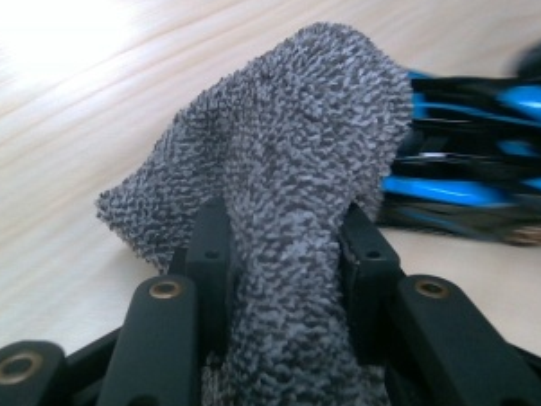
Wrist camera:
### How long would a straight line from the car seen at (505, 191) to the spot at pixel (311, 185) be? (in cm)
9.8cm

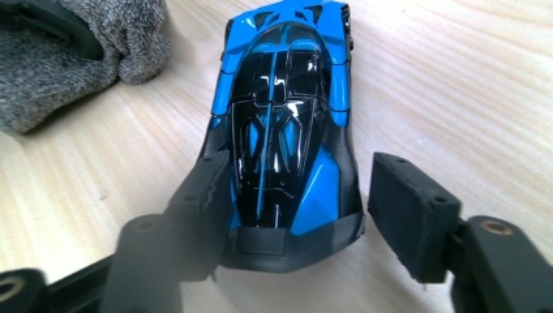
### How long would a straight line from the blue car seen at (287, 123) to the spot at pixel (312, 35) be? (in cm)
4.3cm

